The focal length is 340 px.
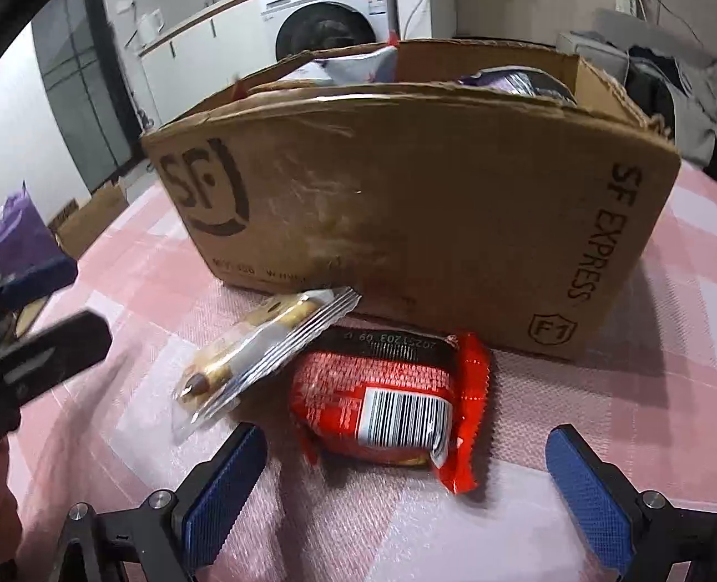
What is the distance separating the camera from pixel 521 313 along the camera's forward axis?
0.141 m

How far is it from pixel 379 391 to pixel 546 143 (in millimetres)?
104

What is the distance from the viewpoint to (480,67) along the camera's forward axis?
21.9 cm

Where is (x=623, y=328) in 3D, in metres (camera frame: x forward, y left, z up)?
(0.157, -0.157, -0.018)

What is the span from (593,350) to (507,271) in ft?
0.270

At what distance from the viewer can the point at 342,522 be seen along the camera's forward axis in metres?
0.121

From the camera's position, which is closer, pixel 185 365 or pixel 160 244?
pixel 185 365

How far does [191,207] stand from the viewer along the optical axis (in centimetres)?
18.2

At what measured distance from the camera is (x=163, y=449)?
6.23 inches

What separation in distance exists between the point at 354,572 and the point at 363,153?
0.164 meters

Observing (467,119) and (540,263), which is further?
(540,263)

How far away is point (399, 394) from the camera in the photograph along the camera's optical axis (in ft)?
0.401

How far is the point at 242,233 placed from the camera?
18.2 centimetres

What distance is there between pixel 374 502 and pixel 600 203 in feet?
0.478

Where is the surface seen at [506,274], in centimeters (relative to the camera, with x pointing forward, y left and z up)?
(12.9, -6.0, 0.8)

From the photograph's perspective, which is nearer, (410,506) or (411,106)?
(411,106)

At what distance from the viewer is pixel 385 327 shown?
0.612 ft
